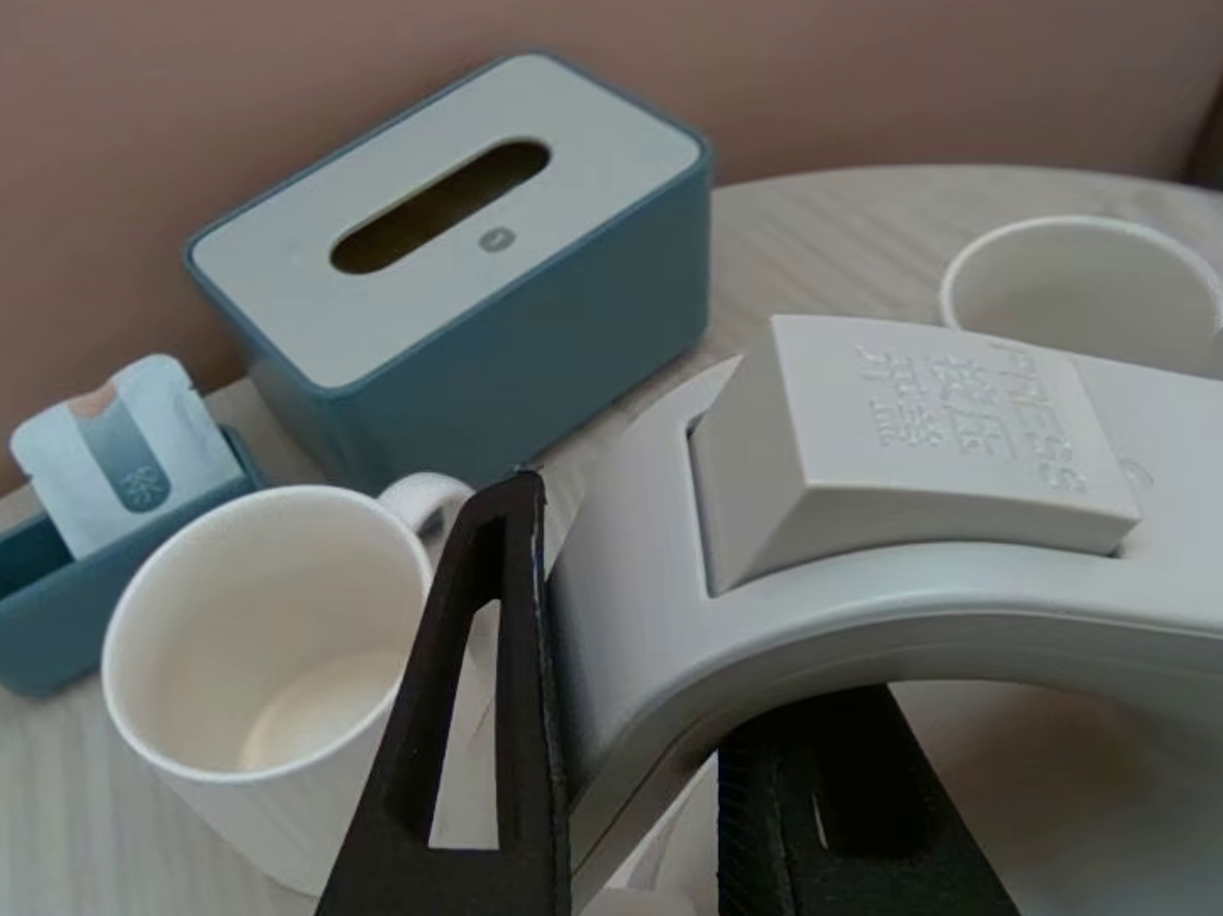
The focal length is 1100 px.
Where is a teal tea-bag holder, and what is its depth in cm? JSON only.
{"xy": [39, 598], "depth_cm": 38.2}
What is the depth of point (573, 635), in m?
0.108
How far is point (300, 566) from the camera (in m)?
0.332
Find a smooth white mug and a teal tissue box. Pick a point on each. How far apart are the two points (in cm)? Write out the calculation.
Smooth white mug: at (260, 678), depth ≈ 35.4 cm
Teal tissue box: at (463, 270), depth ≈ 38.3 cm
Gap in the image plane ≈ 15.3 cm
Depth gap = 38.3 - 35.4 = 2.9 cm
Distance = √(gap in the image plane² + depth gap²) = √(15.3² + 2.9²) = 15.6 cm
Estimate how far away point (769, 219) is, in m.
0.525
